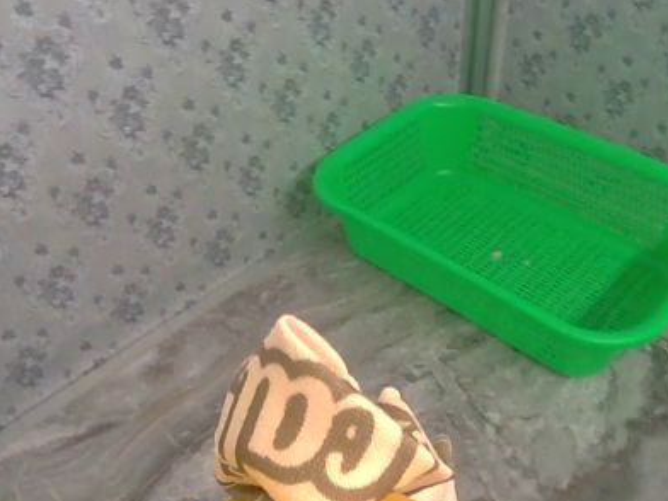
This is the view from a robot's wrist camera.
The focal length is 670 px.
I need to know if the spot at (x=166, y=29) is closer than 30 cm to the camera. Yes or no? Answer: no
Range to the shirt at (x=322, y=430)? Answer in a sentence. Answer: The shirt at (x=322, y=430) sits about 7.2 cm away.
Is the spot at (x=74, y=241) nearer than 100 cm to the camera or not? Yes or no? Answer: yes
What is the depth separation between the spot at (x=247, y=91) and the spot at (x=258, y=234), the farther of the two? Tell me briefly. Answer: Around 10.3 cm deeper.
